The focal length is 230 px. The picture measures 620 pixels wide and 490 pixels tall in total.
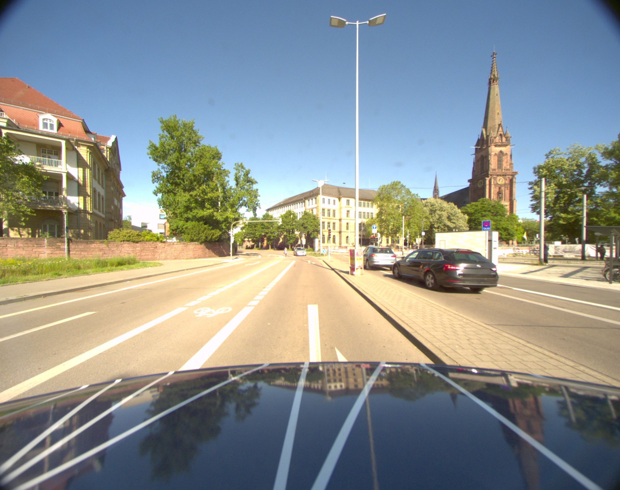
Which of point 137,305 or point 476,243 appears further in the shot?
point 476,243

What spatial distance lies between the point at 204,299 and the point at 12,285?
30.8 feet

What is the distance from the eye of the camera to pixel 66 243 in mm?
19648

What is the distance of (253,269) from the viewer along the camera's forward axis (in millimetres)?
17228

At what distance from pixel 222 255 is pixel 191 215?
313 inches

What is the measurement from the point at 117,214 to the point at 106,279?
1849 inches

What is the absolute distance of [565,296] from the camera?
25.7 ft

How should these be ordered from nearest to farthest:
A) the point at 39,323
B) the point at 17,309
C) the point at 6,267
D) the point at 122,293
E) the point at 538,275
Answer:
the point at 39,323 → the point at 17,309 → the point at 122,293 → the point at 6,267 → the point at 538,275

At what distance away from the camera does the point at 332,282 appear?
1062 centimetres

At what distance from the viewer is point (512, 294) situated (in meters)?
8.28

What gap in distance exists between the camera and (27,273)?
11.1 m

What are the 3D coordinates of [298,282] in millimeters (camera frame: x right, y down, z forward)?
(-545, 1799, 10816)

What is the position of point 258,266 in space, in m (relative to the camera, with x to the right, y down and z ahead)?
(-4.57, 1.94, 20.06)

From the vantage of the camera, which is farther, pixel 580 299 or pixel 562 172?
pixel 562 172

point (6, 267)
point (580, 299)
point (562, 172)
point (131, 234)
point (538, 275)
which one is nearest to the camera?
point (580, 299)

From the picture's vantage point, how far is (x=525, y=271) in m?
15.8

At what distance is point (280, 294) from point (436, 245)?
1731 cm

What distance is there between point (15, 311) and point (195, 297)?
480 cm

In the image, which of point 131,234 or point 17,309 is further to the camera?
point 131,234

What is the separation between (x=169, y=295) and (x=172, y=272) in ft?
27.0

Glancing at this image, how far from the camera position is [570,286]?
9.68 meters

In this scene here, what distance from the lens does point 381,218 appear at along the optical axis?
2835 inches

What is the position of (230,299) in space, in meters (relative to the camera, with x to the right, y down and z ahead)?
(-2.65, 1.82, 7.43)
